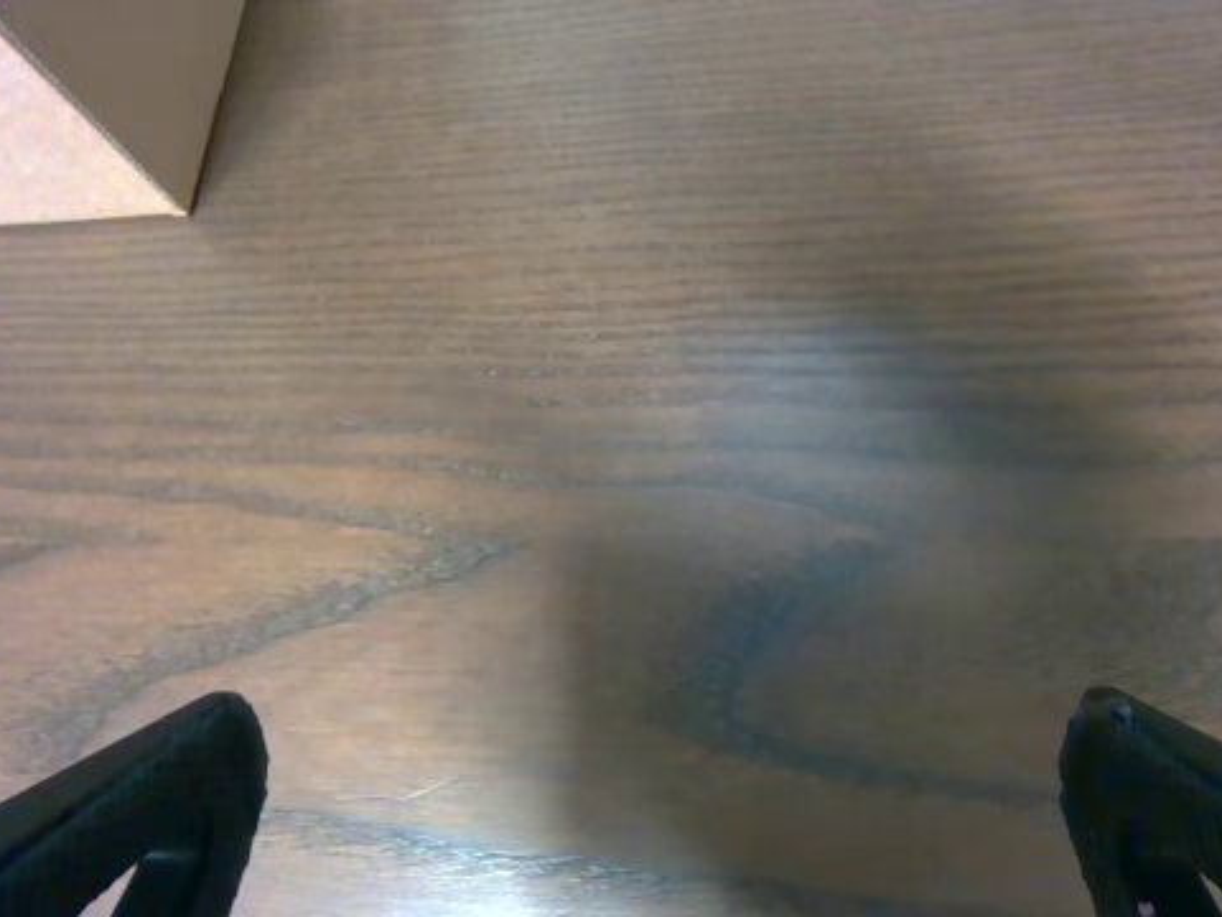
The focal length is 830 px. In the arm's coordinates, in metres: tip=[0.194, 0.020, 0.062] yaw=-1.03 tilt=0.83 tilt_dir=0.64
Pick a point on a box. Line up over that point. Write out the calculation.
Box: at (31, 103)
Where the gripper would land: (694, 778)
Error right in the picture ≈ -0.153 m
Error up in the picture ≈ 0.147 m
Picture right, in the arm's axes = (cos(yaw), sin(yaw)) = (cos(-1.03), sin(-1.03)) = (0.515, -0.857)
Picture up, in the arm's axes = (-sin(yaw), cos(yaw)) = (0.857, 0.515)
Move = error right × picture right + error up × picture up = -0.153 × (0.515, -0.857) + 0.147 × (0.857, 0.515) = (0.047, 0.207) m
New position = tip + move = (0.194, 0.020) + (0.047, 0.207) = (0.241, 0.227) m
Length of the move = √(0.047² + 0.207²) = 0.212 m
Lined up to begin with (within 0.02 m)? 0.212 ≥ 0.02, so no
